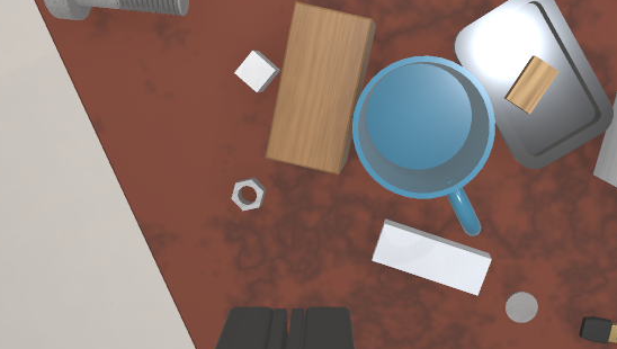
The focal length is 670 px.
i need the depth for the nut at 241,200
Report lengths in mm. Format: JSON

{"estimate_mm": 456}

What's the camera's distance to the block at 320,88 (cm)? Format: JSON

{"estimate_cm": 38.3}

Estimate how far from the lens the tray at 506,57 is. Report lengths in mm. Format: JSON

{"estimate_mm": 423}

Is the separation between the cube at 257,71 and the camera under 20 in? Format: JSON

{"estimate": true}

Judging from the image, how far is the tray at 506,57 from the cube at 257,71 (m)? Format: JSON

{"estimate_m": 0.158}

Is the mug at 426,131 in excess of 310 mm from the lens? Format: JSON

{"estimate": true}

